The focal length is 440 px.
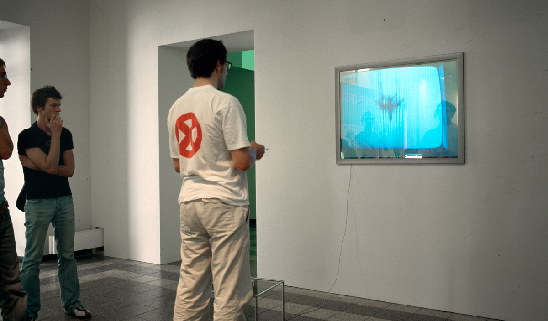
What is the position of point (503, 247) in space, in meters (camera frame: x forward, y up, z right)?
(3.00, -0.59, 1.57)

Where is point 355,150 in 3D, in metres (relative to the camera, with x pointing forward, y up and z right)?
(3.56, 0.08, 0.66)

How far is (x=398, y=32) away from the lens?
3.38 metres

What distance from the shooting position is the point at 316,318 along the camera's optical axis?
308 cm

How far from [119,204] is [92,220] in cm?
54

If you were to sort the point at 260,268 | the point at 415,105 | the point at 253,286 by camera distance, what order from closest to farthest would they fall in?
the point at 253,286 < the point at 415,105 < the point at 260,268

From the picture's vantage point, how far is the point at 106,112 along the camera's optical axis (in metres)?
5.29

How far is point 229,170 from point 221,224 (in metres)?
0.23

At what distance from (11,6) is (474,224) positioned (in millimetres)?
4956

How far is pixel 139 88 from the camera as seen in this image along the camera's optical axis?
498cm

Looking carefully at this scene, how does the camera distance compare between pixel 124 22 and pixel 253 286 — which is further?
pixel 124 22

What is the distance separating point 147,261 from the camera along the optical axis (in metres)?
4.93

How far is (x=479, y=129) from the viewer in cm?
308

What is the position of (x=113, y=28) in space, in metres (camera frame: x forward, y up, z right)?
(5.22, 1.57, -1.90)

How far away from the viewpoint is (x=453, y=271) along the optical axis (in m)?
3.17

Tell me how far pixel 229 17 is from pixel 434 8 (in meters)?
1.95

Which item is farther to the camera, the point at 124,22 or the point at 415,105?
the point at 124,22

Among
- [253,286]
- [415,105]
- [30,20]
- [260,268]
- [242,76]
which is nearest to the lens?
[253,286]

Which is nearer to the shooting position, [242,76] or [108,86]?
[108,86]

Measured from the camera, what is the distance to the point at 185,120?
6.23 ft

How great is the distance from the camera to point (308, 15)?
3791 millimetres

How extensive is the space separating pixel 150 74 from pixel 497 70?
11.4 ft

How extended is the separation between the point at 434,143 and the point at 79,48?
14.1ft
